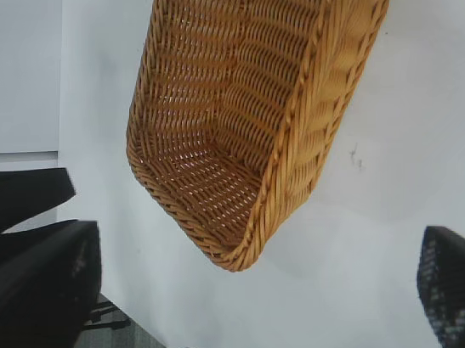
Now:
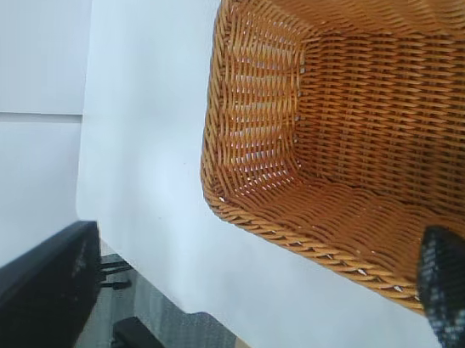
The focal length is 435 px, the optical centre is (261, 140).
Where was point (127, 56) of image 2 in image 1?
[96, 88]
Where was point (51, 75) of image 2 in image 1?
[24, 114]
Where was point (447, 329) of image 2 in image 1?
on the gripper
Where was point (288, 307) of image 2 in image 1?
[270, 335]
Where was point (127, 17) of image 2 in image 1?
[95, 49]
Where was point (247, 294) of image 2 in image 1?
[228, 324]
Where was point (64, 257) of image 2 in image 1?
on the gripper
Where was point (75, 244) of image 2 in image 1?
on the gripper
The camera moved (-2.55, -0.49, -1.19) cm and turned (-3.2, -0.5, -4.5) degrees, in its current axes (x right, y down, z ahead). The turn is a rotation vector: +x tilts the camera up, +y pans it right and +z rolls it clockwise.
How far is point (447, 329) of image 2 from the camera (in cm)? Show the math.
Match in image 1: it moves with the camera, so can't triangulate
Depth ≈ 10.7 cm
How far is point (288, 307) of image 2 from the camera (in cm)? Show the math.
Match in image 1: (270, 335)
Lens distortion: small
With the camera's turn undone = (270, 335) rotated by (3.2, 0.5, 4.5) degrees = (260, 307)
Parallax in x = 260 - 288 = -28 px
Pixels from centre = 260 - 261 = -1 px
Depth = (focal length · move right - pixels from centre · move ahead) / parallax = (435 · (-2.55) - (-1) · (-1.19)) / (-28) = (-1109.25 - 1.19) / (-28) = -1110.44 / (-28) = 39.7 cm
